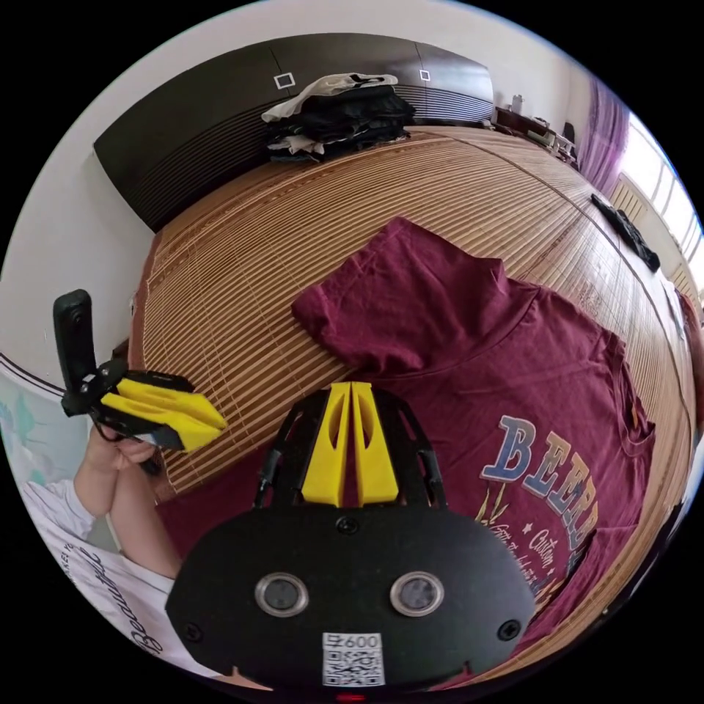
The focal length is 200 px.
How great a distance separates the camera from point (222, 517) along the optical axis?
0.658 ft

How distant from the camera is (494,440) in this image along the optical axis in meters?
0.19

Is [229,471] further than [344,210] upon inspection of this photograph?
No

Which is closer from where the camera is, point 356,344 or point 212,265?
point 356,344

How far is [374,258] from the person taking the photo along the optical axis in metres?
0.29

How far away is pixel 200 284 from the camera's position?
34.4 cm

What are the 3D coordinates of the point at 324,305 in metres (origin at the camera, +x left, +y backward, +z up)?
(0.034, -0.261, 0.074)

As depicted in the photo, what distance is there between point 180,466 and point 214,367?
6.88 inches

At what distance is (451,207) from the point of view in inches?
12.39

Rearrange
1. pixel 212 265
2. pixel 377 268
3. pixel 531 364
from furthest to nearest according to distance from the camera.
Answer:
1. pixel 212 265
2. pixel 377 268
3. pixel 531 364

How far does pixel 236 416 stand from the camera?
0.25 m

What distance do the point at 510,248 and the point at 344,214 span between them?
1.050 feet

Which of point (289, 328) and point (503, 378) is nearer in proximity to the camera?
point (503, 378)

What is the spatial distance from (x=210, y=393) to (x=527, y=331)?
0.46 m

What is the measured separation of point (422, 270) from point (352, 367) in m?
0.18

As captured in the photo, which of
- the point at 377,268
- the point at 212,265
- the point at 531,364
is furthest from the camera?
the point at 212,265

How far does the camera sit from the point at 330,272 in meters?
0.29

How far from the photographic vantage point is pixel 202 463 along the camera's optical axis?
233mm

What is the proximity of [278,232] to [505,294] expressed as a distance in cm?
42.0

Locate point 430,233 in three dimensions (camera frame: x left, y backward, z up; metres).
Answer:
(-0.136, -0.294, 0.219)

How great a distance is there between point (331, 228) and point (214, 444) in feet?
1.32

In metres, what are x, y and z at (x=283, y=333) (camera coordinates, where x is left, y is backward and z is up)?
(0.093, -0.273, 0.040)

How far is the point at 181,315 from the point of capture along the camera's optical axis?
329 mm
